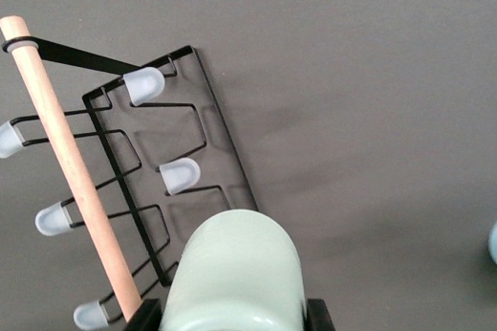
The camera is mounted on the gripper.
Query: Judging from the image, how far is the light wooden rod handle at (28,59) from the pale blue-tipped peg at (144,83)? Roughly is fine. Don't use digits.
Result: Seven centimetres.
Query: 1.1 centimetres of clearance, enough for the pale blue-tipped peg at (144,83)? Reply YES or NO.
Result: NO.
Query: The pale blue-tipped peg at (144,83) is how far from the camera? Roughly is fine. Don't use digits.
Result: Twenty-four centimetres.
